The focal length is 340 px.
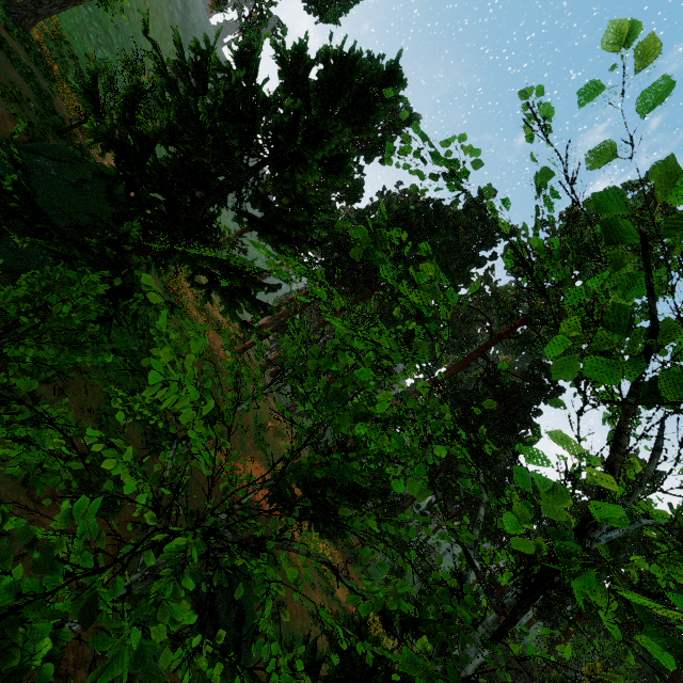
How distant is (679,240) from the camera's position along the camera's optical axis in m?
2.60

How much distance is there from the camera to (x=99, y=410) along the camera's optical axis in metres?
11.8

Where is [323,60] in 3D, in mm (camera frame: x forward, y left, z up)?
(9727, 502, 8009)

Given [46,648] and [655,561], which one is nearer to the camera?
[46,648]

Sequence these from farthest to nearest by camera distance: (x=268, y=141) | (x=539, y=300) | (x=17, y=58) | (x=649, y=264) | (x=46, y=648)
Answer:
(x=539, y=300) → (x=17, y=58) → (x=268, y=141) → (x=649, y=264) → (x=46, y=648)

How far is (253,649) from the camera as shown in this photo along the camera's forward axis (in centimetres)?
240

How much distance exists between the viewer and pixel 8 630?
139 cm

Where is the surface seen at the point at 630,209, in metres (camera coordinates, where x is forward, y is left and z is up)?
(2.86, -2.42, 1.10)

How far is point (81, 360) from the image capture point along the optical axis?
416 cm

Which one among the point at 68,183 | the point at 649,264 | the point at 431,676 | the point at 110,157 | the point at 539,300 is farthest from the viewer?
the point at 539,300

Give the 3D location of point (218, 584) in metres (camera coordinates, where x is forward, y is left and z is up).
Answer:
(11.33, 4.09, -8.05)

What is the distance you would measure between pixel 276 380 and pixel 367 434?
39.1ft

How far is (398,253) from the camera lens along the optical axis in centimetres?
3278

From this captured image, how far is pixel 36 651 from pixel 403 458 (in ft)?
13.6

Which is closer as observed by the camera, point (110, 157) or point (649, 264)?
point (649, 264)

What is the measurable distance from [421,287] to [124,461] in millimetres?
4473

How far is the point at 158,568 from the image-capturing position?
170 inches

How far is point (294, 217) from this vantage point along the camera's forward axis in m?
10.1

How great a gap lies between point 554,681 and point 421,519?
33.0 meters

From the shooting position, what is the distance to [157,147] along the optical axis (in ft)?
141

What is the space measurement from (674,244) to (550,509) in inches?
89.5

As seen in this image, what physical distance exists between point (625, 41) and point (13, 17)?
2833cm

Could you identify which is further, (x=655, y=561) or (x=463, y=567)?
(x=655, y=561)
